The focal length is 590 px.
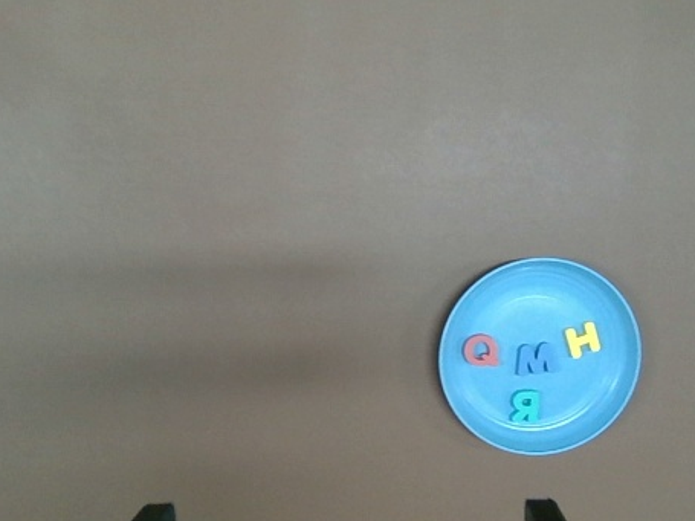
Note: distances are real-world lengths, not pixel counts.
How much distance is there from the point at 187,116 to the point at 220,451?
0.336 metres

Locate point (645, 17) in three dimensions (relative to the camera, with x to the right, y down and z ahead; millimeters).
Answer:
(281, -229, 547)

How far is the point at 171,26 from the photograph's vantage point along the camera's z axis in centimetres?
57.8

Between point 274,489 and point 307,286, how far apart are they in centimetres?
21.8

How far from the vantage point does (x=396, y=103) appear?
22.43 inches

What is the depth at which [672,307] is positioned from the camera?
567 mm

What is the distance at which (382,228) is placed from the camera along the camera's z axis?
0.581 m

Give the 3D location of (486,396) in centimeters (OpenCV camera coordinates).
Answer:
(14.0, 13.7, 58.2)

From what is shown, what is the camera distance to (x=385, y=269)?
0.584 meters

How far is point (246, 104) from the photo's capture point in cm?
58.0

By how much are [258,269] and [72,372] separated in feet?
0.720

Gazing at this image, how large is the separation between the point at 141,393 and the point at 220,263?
0.159 m

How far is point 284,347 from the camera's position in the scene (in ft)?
1.959

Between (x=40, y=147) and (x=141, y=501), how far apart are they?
0.371m

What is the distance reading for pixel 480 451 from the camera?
1.945 feet

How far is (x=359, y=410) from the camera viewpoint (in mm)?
598

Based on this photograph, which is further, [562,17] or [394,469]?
[394,469]

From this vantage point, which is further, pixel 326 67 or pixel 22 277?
pixel 22 277

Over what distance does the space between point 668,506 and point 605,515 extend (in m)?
0.067

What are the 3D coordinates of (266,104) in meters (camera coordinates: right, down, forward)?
(-0.076, -0.148, 0.578)

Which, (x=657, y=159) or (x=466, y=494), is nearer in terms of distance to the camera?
(x=657, y=159)
